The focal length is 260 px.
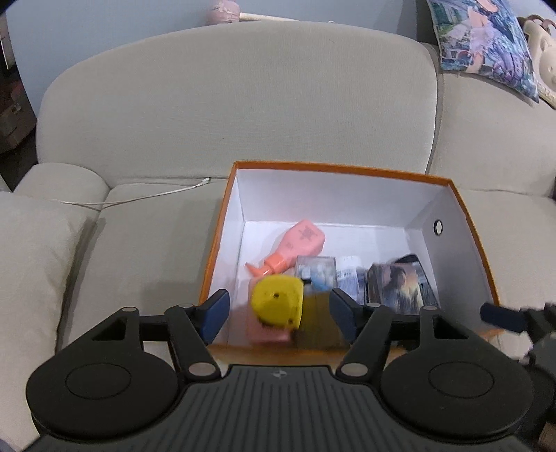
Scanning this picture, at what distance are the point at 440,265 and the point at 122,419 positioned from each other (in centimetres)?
37.6

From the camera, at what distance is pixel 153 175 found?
47.6cm

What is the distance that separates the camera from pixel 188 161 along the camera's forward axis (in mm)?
461

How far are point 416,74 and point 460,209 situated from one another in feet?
1.00

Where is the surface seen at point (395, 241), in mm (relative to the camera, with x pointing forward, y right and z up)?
(357, 171, -18)

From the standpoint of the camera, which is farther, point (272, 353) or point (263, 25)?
point (263, 25)

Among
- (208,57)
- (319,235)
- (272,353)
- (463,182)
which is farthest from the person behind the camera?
(463,182)

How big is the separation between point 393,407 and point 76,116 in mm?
661

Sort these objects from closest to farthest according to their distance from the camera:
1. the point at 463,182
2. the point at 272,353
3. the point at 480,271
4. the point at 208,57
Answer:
the point at 272,353
the point at 480,271
the point at 208,57
the point at 463,182

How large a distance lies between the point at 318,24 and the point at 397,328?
19.54 inches

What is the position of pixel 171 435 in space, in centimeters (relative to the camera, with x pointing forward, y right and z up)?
(3.5, -2.2, -4.1)

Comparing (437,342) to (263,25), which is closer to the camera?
(437,342)

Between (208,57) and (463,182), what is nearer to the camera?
(208,57)

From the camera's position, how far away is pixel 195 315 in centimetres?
9.9

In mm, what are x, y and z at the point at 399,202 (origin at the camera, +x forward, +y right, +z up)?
(328, 165, 36)

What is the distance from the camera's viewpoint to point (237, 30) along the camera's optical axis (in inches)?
14.05

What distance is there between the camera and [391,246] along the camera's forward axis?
0.35 metres

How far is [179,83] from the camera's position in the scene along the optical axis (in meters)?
0.39

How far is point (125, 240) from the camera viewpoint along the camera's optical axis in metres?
0.37

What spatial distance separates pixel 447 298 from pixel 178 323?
331 millimetres

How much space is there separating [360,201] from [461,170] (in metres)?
0.35

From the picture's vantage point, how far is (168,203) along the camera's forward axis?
422 mm

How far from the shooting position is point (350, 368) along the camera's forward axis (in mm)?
59
